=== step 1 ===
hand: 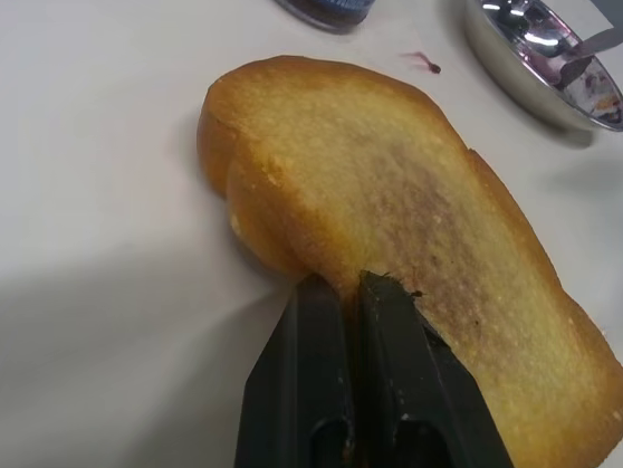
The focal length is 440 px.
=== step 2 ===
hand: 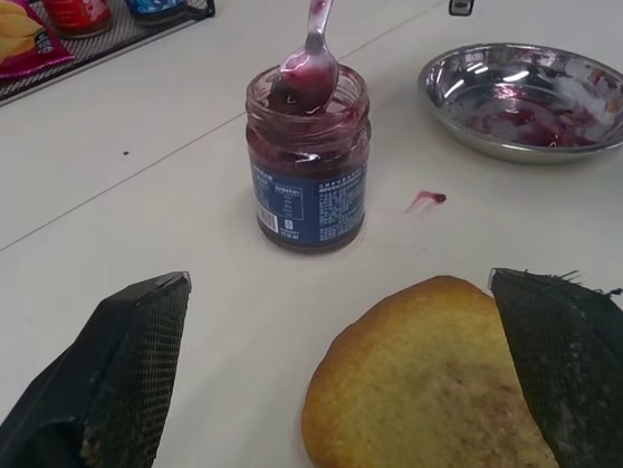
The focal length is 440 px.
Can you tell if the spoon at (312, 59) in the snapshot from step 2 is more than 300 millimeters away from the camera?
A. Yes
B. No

B

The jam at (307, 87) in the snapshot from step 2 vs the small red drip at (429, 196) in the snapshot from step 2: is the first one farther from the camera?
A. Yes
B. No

B

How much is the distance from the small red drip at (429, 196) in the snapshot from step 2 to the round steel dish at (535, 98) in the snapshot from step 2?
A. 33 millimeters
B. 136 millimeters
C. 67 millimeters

B

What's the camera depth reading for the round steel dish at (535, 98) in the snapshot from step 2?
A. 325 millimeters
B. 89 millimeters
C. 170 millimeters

A

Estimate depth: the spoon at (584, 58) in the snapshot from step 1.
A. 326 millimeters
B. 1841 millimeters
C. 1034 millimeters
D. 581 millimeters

A

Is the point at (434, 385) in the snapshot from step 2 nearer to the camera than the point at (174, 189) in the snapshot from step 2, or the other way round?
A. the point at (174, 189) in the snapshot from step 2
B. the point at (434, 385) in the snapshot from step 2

B

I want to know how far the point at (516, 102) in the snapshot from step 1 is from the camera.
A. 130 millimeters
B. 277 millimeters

B

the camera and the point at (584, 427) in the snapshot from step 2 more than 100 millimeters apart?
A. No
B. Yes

A

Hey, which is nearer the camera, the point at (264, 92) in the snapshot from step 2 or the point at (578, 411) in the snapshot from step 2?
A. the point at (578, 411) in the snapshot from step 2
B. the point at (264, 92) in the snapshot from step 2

A

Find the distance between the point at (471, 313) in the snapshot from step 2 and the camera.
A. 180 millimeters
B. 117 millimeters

A

